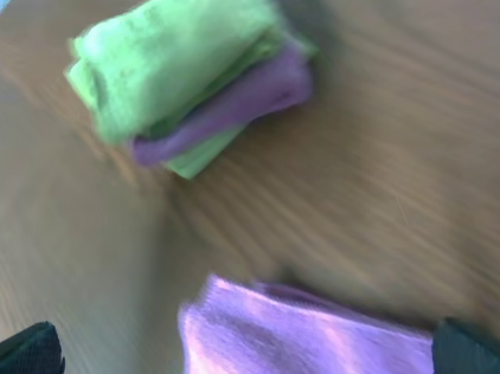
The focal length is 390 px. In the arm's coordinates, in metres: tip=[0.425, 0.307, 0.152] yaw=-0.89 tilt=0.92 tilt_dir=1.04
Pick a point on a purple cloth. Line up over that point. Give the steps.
Purple cloth: at (294, 361)
Spot straight below the gripper: (337, 365)
Offset right in the image ≈ -0.022 m
Offset up in the image ≈ 0.001 m
Image right, in the arm's axes = (cos(yaw), sin(yaw)) = (cos(-0.89), sin(-0.89)) = (0.629, -0.777)
Image up, in the arm's axes = (-sin(yaw), cos(yaw)) = (0.777, 0.629)
Move = offset right * image right + offset up * image up = -0.022 * (0.629, -0.777) + 0.001 * (0.777, 0.629) = (-0.013, 0.018) m
Goal = tip + move = (0.425, 0.307) + (-0.013, 0.018) = (0.412, 0.325) m
Distance to move = sqrt((-0.013)^2 + 0.018^2) = 0.022 m
Lined up already (within 0.02 m)? 0.022 >= 0.02, so no
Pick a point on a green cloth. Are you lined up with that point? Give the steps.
Green cloth: at (162, 53)
Spot straight below the gripper: (337, 365)
Offset right in the image ≈ -0.104 m
Offset up in the image ≈ 0.217 m
Image right, in the arm's axes = (cos(yaw), sin(yaw)) = (cos(-0.89), sin(-0.89)) = (0.629, -0.777)
Image up, in the arm's axes = (-sin(yaw), cos(yaw)) = (0.777, 0.629)
Move = offset right * image right + offset up * image up = -0.104 * (0.629, -0.777) + 0.217 * (0.777, 0.629) = (0.103, 0.217) m
Goal = tip + move = (0.425, 0.307) + (0.103, 0.217) = (0.528, 0.524) m
Distance to move = sqrt(0.103^2 + 0.217^2) = 0.240 m
Lined up (within 0.02 m)? 0.240 >= 0.02, so no
